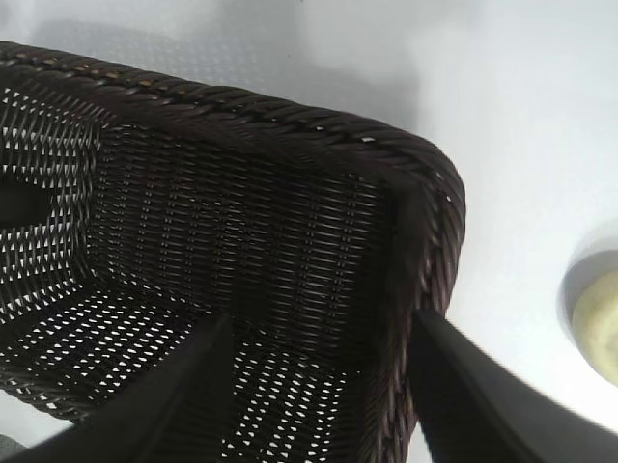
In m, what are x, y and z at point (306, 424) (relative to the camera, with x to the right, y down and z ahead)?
(-0.004, 0.120, 0.293)

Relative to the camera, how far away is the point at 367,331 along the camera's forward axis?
32.3 cm

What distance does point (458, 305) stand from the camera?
317mm

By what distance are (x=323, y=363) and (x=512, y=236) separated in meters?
0.14

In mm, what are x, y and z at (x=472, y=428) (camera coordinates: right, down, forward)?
(26, 34, 83)

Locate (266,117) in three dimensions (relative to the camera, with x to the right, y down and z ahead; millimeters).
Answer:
(-21, -45, 226)

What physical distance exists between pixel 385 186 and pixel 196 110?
0.406 ft

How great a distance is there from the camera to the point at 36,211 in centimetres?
34.3

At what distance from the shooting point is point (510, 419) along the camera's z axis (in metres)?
0.08

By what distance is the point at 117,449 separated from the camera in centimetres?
6.9

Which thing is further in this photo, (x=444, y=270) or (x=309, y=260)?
(x=309, y=260)

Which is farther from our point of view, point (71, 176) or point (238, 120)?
point (71, 176)

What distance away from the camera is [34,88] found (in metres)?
0.30

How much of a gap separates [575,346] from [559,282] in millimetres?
40

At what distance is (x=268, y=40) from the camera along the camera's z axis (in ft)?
1.06

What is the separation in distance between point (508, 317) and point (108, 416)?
0.28 metres

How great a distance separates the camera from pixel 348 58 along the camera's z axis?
1.026 ft

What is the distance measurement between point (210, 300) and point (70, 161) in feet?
0.45

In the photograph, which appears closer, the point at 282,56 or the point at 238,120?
the point at 238,120

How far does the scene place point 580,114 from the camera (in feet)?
0.94

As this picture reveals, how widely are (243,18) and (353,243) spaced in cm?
15.9
